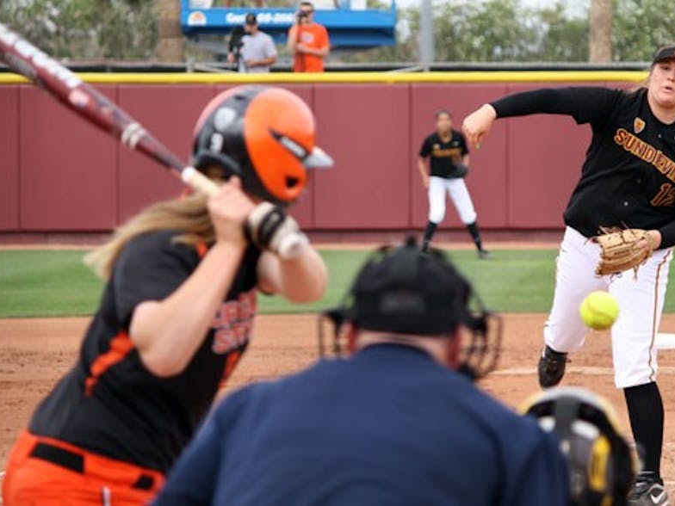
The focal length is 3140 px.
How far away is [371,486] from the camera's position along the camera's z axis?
16.9 ft

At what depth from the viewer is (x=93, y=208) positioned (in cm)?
4566

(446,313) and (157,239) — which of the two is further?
(157,239)

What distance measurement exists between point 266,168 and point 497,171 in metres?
38.2

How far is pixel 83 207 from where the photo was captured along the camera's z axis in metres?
45.8

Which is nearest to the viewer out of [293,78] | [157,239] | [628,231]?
[157,239]

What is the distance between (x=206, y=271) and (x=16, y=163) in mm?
39144

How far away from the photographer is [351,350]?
582cm

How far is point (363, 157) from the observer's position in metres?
46.0

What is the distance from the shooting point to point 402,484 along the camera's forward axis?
516 cm

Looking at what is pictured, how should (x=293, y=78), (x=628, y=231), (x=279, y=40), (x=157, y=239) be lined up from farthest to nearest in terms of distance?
1. (x=279, y=40)
2. (x=293, y=78)
3. (x=628, y=231)
4. (x=157, y=239)

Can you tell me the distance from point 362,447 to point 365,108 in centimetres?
4049

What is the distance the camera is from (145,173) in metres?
45.6

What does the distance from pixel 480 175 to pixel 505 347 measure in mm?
21604

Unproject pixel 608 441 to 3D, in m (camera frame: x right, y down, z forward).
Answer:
(0.52, 0.36, 5.99)

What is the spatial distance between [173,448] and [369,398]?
7.03ft

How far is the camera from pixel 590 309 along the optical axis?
13.5 meters

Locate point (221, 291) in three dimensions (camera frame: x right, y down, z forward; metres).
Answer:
(-0.25, 0.08, 6.79)

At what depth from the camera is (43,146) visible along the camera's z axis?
150 ft

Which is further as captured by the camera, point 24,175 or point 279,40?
point 279,40

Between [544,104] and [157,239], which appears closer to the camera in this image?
[157,239]

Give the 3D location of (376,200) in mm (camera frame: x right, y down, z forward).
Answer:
(574, -763, 45965)

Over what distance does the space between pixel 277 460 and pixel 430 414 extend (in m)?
0.27
